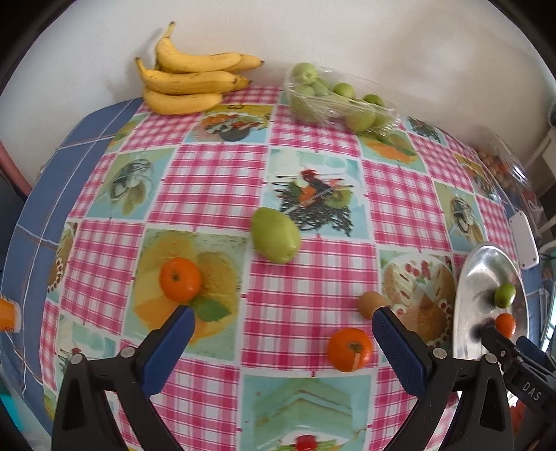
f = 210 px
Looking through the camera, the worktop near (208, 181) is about 22.6 centimetres away.
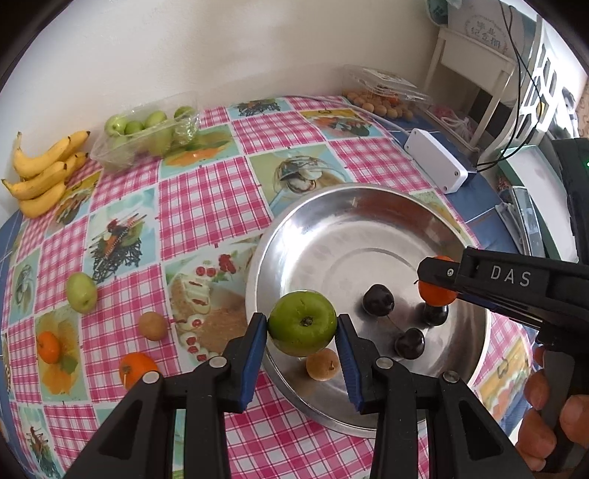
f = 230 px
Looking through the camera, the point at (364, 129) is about 35.2 centimetres away.
